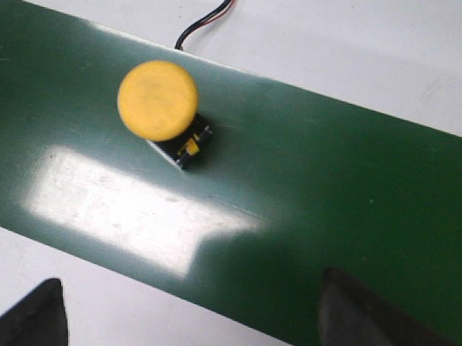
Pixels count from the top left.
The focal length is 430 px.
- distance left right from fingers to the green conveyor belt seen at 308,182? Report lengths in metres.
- right 0.068m
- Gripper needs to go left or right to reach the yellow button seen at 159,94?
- left
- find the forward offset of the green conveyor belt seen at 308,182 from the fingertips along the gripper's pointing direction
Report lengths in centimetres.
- about 14.7cm
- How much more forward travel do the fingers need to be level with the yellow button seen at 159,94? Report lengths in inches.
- about 3.9in
